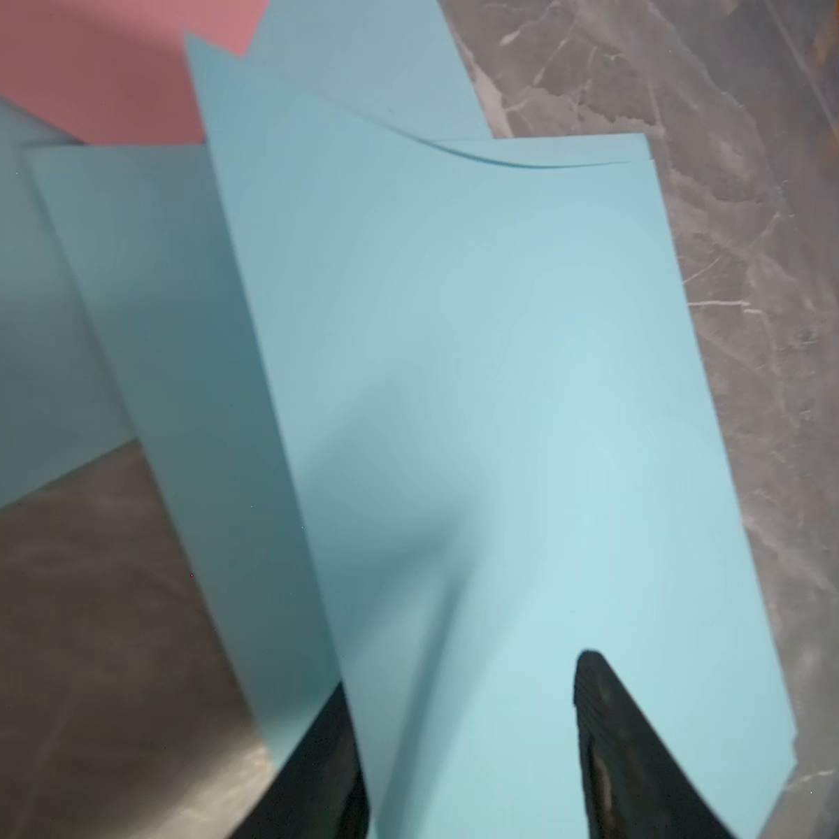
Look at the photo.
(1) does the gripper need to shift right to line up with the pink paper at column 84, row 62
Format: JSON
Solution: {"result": false}
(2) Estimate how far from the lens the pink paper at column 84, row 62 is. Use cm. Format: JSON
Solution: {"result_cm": 9.6}
